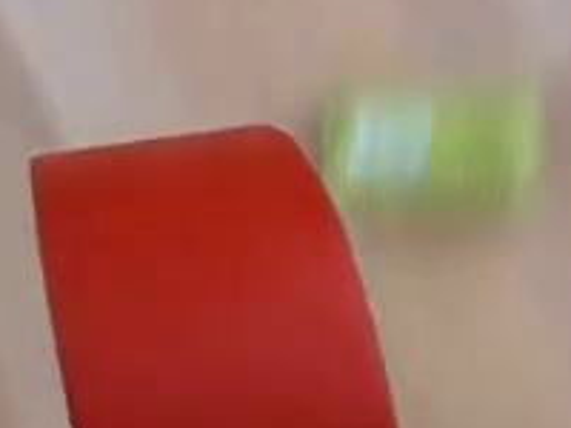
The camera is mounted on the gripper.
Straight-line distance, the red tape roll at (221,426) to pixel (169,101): 7.8 inches.
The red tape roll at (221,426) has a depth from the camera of 2.8 inches.
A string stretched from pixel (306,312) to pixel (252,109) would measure 7.4 inches.
